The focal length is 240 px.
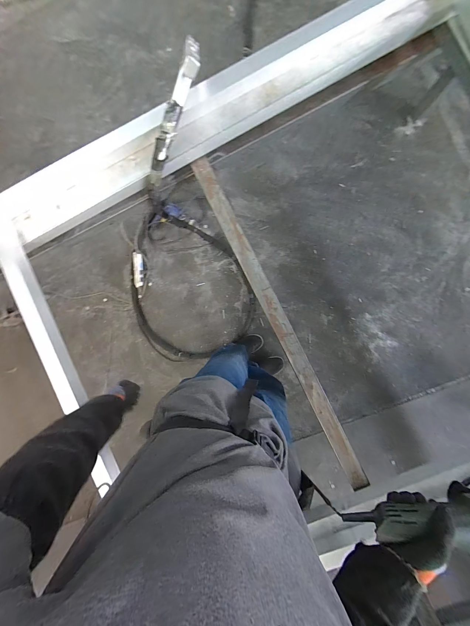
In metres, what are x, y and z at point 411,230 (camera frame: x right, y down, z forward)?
(0.908, -0.427, 1.255)

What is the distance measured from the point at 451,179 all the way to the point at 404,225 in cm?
28.8

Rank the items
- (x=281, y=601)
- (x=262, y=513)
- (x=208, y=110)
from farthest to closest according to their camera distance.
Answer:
1. (x=208, y=110)
2. (x=262, y=513)
3. (x=281, y=601)

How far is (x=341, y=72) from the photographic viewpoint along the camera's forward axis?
0.737 meters

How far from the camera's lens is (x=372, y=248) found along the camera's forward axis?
4.254 feet

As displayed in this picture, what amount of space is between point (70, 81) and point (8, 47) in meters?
0.397

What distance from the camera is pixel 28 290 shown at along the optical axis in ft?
2.455

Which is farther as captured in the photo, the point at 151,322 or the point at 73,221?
the point at 151,322

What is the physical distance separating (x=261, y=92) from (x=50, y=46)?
1.596m

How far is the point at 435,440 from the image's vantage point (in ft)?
4.135

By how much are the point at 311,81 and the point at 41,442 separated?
3.543 feet

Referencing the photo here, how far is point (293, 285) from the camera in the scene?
4.454 ft

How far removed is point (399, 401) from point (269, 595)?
1433 mm

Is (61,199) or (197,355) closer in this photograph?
(61,199)

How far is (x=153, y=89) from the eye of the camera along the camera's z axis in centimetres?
130.6

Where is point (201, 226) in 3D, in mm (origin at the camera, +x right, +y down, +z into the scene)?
(-185, -477, 1338)

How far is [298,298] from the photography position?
135.8 cm

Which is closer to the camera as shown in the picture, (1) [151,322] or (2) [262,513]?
(2) [262,513]

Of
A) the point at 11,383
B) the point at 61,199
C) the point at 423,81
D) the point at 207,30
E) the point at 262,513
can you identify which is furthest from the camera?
the point at 11,383

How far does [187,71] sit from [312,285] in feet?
3.347

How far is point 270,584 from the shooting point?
200 millimetres

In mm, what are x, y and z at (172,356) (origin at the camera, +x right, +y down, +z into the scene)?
(-358, 248, 1393)

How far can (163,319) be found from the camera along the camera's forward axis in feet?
4.626
